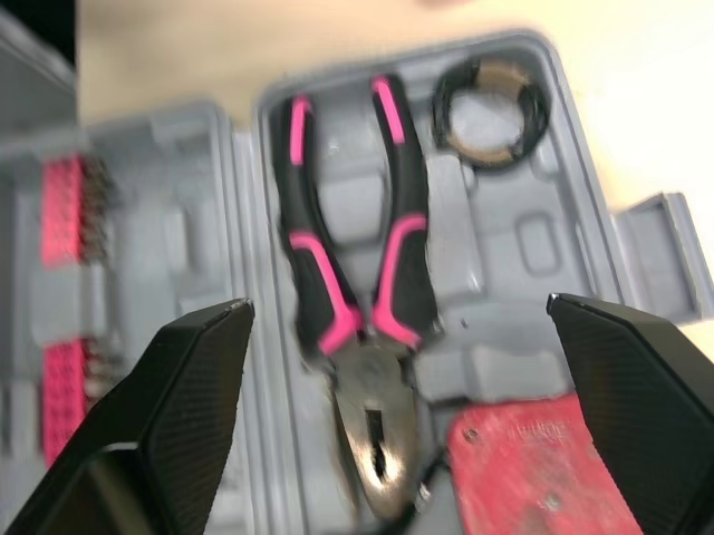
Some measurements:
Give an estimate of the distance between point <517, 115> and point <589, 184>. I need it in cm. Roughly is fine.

4 cm

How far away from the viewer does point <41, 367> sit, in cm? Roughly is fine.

17 cm

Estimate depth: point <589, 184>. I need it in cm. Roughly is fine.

16 cm

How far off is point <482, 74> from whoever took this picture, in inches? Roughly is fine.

7 in

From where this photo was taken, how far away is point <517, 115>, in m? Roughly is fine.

0.18 m

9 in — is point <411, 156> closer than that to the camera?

yes

